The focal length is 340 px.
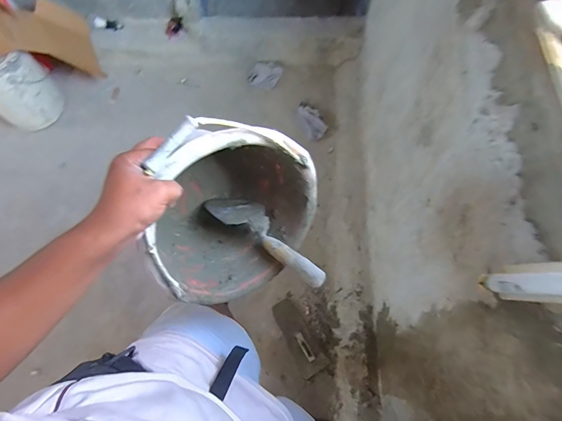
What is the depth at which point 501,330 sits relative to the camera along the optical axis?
0.538 metres

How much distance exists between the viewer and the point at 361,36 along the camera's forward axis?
1.544 metres

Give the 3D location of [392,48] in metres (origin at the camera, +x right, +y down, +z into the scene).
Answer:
(0.375, -0.548, 1.138)

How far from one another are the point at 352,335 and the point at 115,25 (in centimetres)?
174.2

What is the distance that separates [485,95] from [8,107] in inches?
68.46

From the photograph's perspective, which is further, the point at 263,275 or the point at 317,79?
the point at 317,79

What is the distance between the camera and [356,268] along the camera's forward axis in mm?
1361

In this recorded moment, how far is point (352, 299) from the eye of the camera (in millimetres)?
1336

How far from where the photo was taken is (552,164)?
0.454 m

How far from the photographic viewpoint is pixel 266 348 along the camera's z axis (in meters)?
1.304

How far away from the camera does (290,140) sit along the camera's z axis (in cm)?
48.8

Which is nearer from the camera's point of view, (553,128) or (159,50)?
(553,128)

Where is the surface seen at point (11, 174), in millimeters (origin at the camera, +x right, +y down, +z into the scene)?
(-1265, -170, 1584)

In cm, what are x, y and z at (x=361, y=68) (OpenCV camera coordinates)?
(36.4, -64.5, 152.6)

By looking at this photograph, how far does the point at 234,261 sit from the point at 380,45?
1102 millimetres

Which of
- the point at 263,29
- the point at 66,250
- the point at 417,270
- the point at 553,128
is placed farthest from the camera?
the point at 263,29

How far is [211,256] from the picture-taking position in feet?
1.997

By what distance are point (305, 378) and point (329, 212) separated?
669 millimetres

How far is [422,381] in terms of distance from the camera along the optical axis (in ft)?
2.781

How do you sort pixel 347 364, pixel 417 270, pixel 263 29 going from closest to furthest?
pixel 417 270 → pixel 347 364 → pixel 263 29

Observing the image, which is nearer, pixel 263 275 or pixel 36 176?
pixel 263 275

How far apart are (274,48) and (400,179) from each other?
3.261 ft

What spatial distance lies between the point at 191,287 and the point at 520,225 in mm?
505
